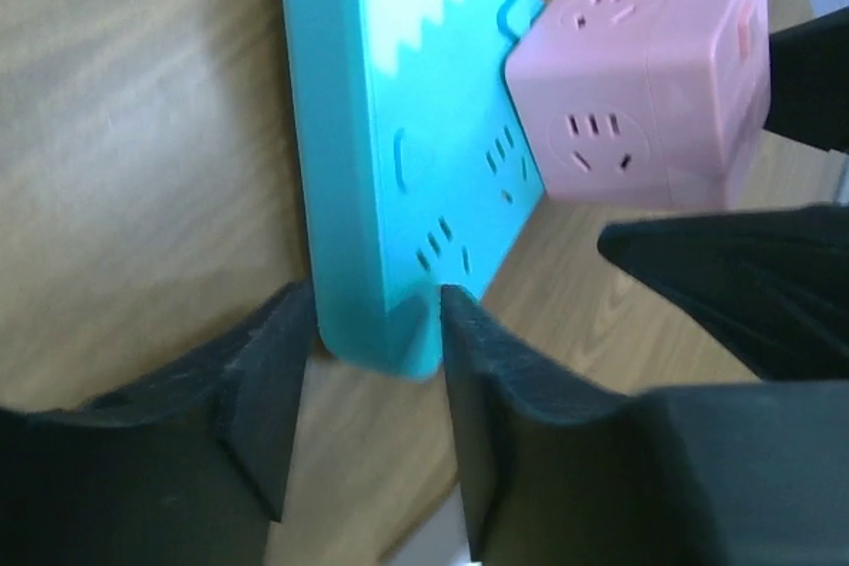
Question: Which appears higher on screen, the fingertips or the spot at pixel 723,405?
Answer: the fingertips

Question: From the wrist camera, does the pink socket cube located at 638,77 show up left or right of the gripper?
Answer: right

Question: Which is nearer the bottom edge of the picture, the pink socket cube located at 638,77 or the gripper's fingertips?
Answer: the gripper's fingertips

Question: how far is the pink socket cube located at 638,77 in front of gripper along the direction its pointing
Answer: 42 millimeters

